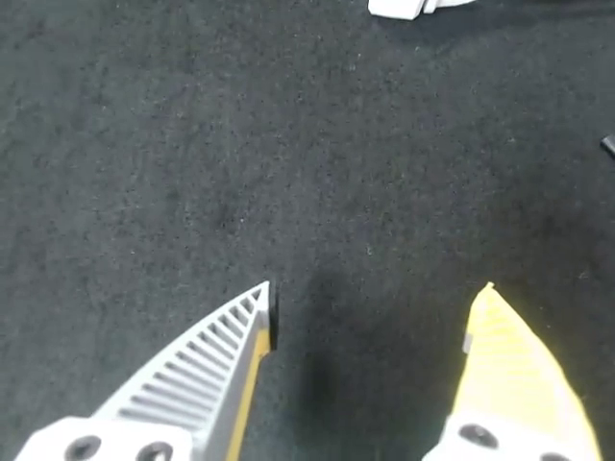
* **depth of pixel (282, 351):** 14.7 centimetres
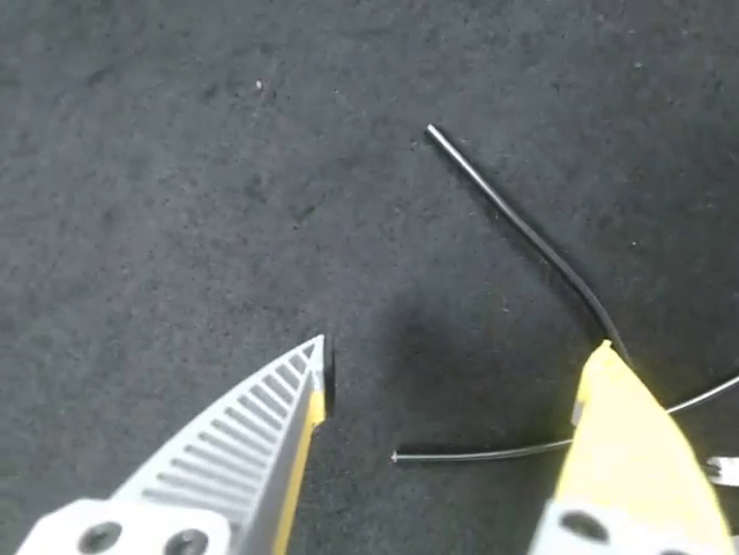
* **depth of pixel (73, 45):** 14.8 centimetres
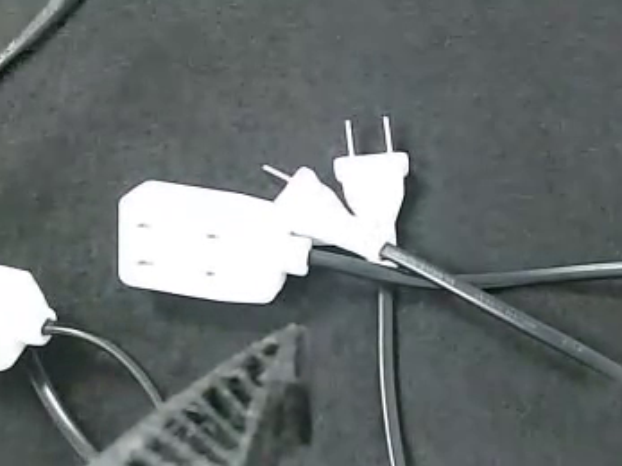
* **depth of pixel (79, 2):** 31.7 centimetres
